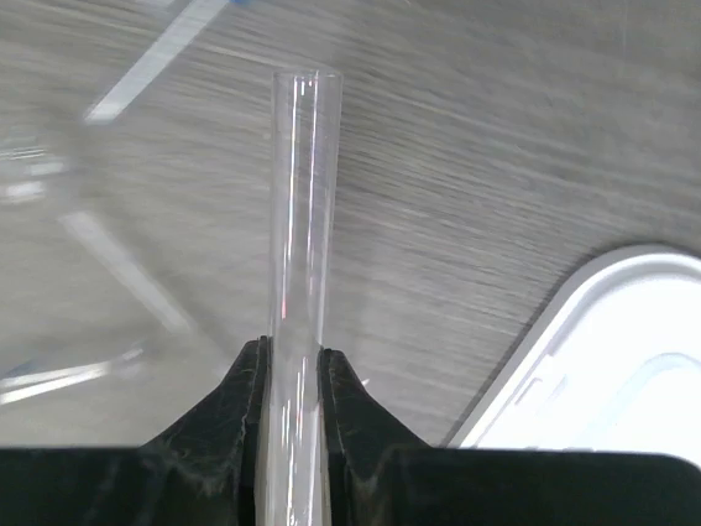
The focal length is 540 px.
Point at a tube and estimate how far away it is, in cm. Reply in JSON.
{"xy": [307, 90], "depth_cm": 18.7}
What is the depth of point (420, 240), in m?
0.206
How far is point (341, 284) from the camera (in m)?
0.217
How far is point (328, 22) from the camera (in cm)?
18.1
